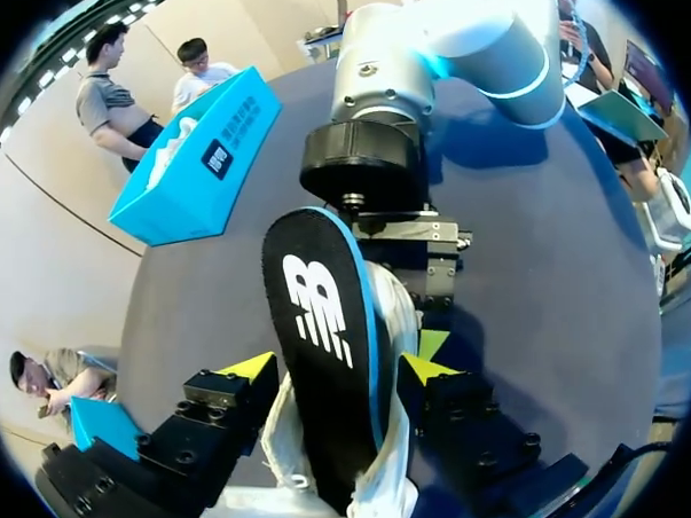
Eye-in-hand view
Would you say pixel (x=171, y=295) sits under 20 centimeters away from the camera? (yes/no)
no
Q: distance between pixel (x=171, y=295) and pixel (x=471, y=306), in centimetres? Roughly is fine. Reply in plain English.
~45 centimeters
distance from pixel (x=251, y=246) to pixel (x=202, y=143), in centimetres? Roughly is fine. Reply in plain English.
It's about 19 centimeters.
